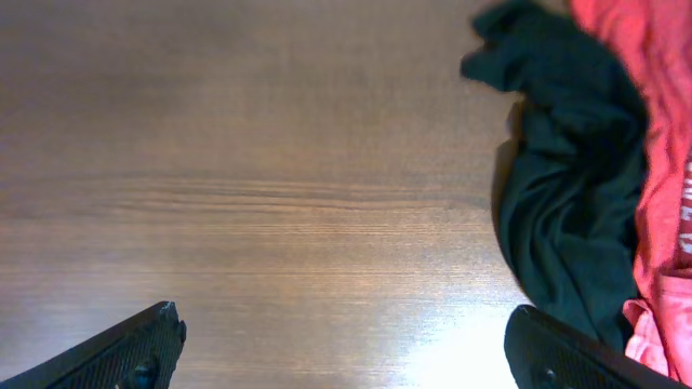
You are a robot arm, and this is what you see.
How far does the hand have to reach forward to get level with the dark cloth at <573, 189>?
264 mm.
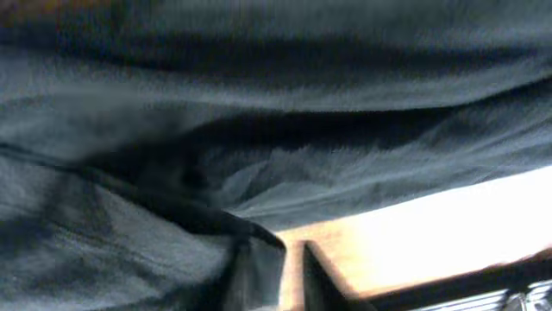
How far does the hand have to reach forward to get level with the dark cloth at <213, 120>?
48 mm.
